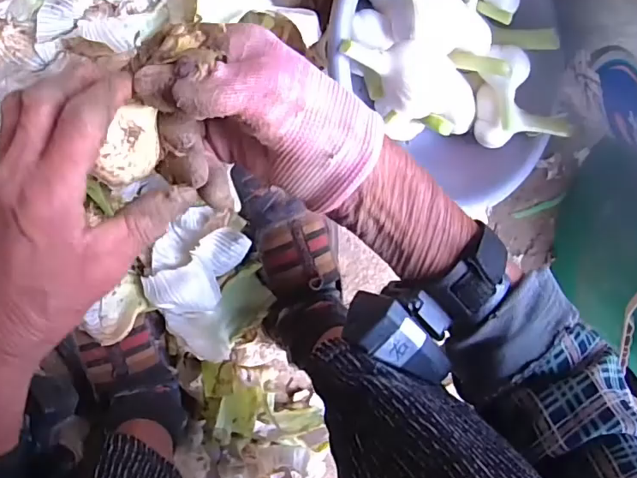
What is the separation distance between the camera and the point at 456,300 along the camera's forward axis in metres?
0.27

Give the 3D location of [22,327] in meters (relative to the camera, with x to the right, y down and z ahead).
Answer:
(-0.121, 0.037, 0.190)

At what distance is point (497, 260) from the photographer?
0.871 ft

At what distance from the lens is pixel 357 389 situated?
0.853 ft

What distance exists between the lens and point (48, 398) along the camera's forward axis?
25.6 centimetres

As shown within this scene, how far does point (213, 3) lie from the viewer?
0.32 m

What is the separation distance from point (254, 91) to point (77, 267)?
0.338 feet

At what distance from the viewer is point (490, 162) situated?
0.45 meters

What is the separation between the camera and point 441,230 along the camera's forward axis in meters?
0.26

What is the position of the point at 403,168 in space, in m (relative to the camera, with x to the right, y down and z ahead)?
(0.042, -0.034, 0.252)

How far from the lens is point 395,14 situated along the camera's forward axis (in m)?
0.37

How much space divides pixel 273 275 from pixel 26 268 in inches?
9.17

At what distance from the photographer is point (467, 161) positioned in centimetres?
45.6

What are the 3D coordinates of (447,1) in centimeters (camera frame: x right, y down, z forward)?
(10.8, -16.8, 35.3)
